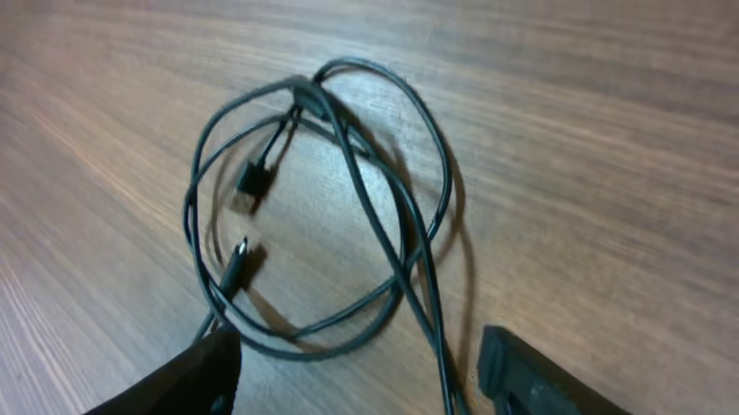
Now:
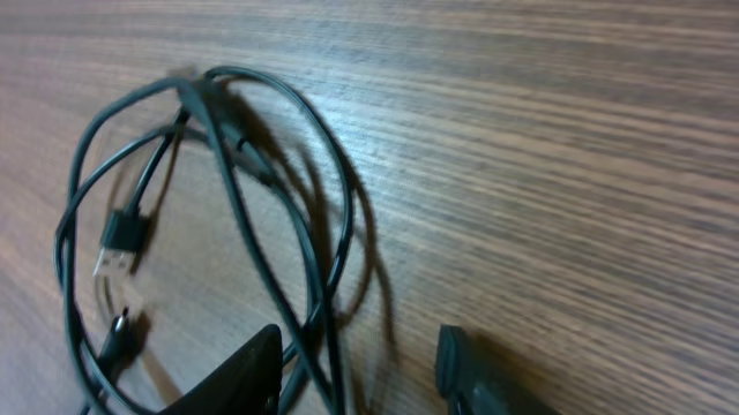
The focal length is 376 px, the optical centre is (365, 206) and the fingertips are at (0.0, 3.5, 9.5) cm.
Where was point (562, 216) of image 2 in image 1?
[618, 189]
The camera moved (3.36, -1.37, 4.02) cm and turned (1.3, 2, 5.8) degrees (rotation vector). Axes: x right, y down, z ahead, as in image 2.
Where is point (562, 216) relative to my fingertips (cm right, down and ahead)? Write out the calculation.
In image 1: (618, 189)
Lens distortion: small
Corrected for the turn = (618, 189) rotated by (-1.3, -2, -5.8) degrees = (597, 174)
Parallax in y = 174 − 216 = -42 px
Pixels from centre = 174 − 206 = -32 px
Depth = (focal length × move down − pixels from centre × move ahead) ÷ parallax = (376 × (-1.37) − (-32) × 4.02) ÷ (-42) = (-515.12 − (-128.64)) ÷ (-42) = -386.48 ÷ (-42) = 9.2 cm
Right of the camera = (x − centre x) × depth ÷ focal length = (562 − 365) × 9.2 ÷ 376 = 4.8 cm
Down from the camera = (y − centre y) × depth ÷ focal length = (216 − 206) × 9.2 ÷ 376 = 0.2 cm
Offset = (right, down, depth) − fingertips = (4.8, 0.2, 9.2) − (0.0, 3.5, 9.5) = (4.8, -3.3, -0.3) cm
Would closing now pinch that exact spot? no
